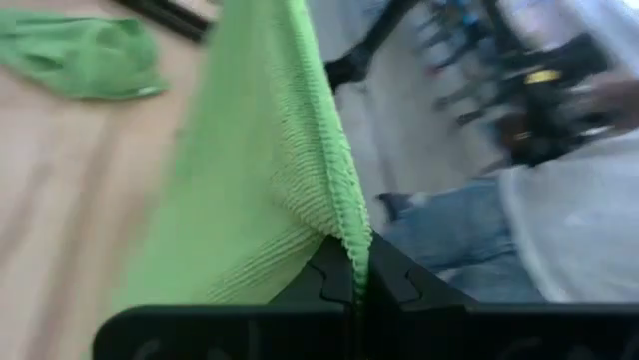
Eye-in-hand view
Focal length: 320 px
Prompt: How far would I have to move to get from the spot at pixel (x=301, y=234) to the spot at pixel (x=120, y=73) in a straight line?
1. 49.1 cm
2. 24.9 cm
Response: 1

Prompt: Which is the more distant of the spot at pixel (x=47, y=273) and the spot at pixel (x=333, y=129)?
1. the spot at pixel (x=333, y=129)
2. the spot at pixel (x=47, y=273)
Response: 2

Prompt: Using depth, how far is the spot at pixel (x=47, y=273) from the spot at pixel (x=195, y=53)?
1. 48.2 cm
2. 98.8 cm
Response: 1

Prompt: How far back from the lens is the spot at pixel (x=451, y=98)?
1. 1803.2 cm
2. 374.4 cm
3. 3957.3 cm
4. 821.6 cm
Response: 2

Prompt: What's the distance to the spot at pixel (x=120, y=73) from the camera position?
1. 46.5 cm
2. 78.1 cm
Response: 1

Prompt: the depth at the spot at pixel (x=110, y=45)?
1. 23.7 cm
2. 45.8 cm
3. 88.5 cm
4. 12.3 cm
Response: 2

Prompt: How far is the spot at pixel (x=110, y=45) located from the spot at pixel (x=451, y=98)?
1. 597.3 cm
2. 245.9 cm
3. 157.8 cm
4. 383.3 cm
Response: 4

Prompt: Report the depth value at the spot at pixel (x=301, y=234).
1. 15.7 cm
2. 7.3 cm
3. 10.7 cm
Response: 3

